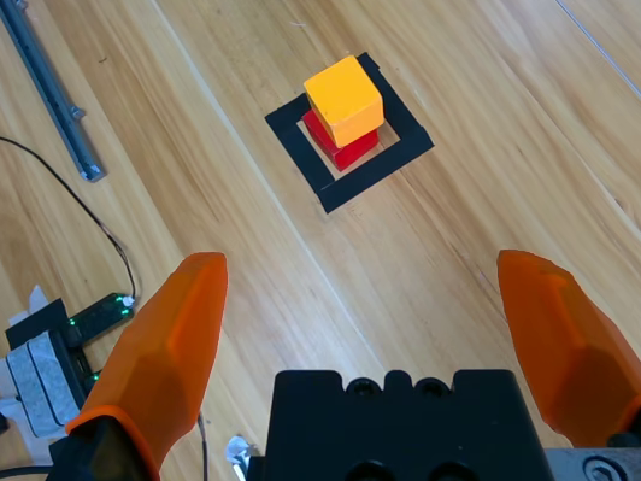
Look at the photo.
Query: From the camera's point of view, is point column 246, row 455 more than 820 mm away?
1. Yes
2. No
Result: 2
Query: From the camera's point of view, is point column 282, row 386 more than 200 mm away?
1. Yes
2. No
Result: 2
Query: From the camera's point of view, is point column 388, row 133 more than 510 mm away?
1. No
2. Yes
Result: 1
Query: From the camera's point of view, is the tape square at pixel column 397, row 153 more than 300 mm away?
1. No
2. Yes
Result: 2
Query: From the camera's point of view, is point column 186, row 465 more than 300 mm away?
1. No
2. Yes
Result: 2
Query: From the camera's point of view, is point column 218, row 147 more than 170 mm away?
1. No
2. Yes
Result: 2
